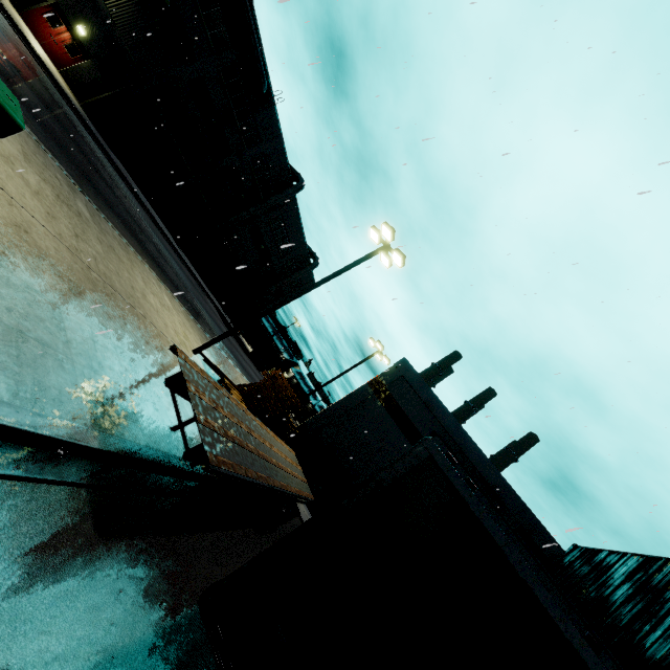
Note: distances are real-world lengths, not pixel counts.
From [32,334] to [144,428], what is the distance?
8.07 feet

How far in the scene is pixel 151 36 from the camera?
79.3 feet

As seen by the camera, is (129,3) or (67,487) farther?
(129,3)

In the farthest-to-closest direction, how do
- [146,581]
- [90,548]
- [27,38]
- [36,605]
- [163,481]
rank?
1. [27,38]
2. [163,481]
3. [146,581]
4. [90,548]
5. [36,605]

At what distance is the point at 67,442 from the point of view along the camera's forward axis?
4184 millimetres

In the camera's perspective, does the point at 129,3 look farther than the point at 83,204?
Yes

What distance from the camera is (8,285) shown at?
4832mm

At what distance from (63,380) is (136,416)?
1710mm

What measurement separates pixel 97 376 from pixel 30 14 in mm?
29368

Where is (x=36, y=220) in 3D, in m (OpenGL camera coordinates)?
(-6.12, 2.35, -6.86)

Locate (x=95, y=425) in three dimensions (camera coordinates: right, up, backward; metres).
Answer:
(-3.51, -1.33, -4.92)

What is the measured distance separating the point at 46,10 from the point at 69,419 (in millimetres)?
30631

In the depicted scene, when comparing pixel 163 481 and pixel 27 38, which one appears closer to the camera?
pixel 163 481

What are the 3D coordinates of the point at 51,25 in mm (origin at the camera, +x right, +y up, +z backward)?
(-18161, 19839, -21484)

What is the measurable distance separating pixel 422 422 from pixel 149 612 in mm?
20262

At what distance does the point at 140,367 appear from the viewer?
773 cm

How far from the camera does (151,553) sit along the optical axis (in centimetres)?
495

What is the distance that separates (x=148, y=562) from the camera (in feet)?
15.7

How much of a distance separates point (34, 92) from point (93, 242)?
10.6m

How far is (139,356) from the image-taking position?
8.07 meters

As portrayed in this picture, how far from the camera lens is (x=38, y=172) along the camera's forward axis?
8.48m

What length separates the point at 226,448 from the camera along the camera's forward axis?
556cm

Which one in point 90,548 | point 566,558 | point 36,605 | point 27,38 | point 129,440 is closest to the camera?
point 36,605
